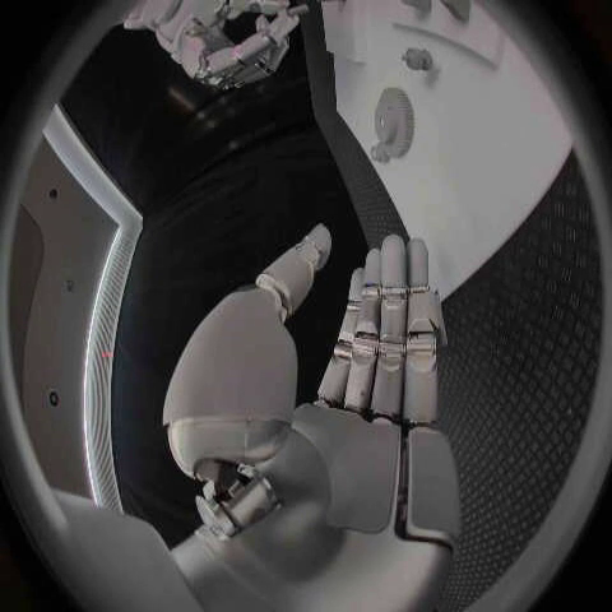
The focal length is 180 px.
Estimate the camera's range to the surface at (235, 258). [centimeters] 84.5
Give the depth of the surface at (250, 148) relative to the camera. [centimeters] 109.0
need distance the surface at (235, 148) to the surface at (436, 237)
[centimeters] 147.2
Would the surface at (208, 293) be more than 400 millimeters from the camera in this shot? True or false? true
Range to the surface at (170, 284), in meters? 0.873
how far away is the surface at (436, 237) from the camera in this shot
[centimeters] 13.1
